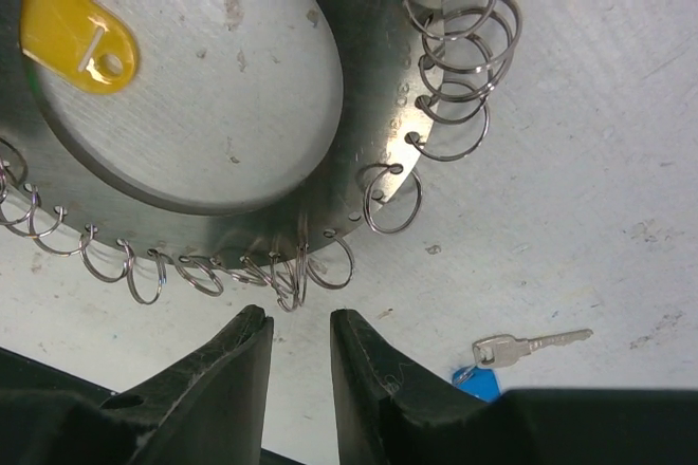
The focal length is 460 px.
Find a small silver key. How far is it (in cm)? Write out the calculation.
Pixel: (499, 351)
Edge pixels: (474, 356), (592, 333)
Span in pixels = sqrt((592 - 474)**2 + (356 - 333)**2) = 120 px
Actual span ~ 5.3 cm
Distance from the camera = focal length * actual span / span in pixels = 460 * 5.3 / 120 = 20.3 cm
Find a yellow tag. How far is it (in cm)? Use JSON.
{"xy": [78, 41], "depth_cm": 11.9}
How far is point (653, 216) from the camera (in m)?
0.160
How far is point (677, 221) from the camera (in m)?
0.161
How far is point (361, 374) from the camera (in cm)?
8.3
